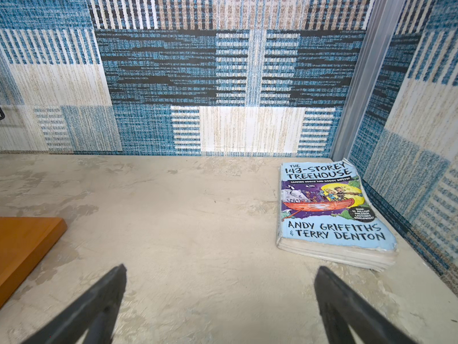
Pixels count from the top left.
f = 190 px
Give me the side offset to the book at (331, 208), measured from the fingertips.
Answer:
right 0.163 meters
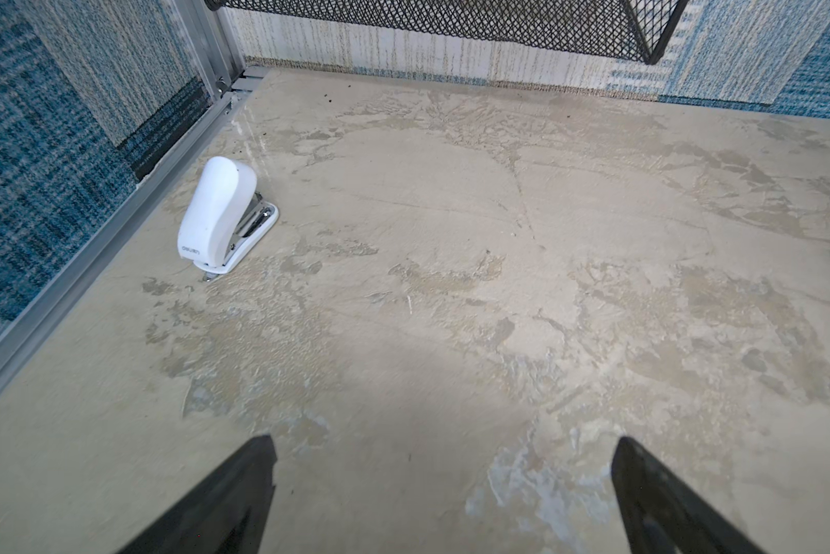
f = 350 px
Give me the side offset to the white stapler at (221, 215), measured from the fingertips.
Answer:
left 0.124 meters
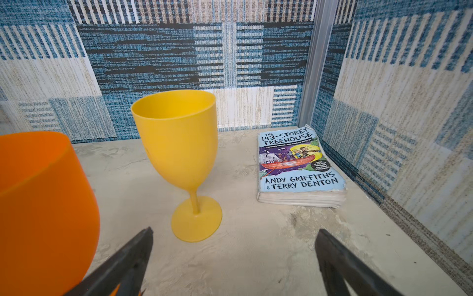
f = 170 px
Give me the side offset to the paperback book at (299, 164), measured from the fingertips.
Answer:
right 0.119 meters
